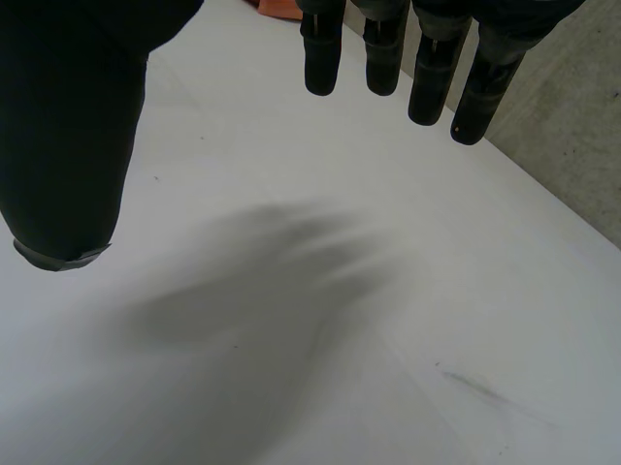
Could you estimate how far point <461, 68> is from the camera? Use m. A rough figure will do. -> 0.67 metres.
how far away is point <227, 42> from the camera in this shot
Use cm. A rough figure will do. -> 41 centimetres.
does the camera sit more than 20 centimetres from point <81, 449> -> No.
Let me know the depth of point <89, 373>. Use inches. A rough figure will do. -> 5 inches.
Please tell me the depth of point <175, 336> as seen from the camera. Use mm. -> 154 millimetres.
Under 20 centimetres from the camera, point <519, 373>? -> No.
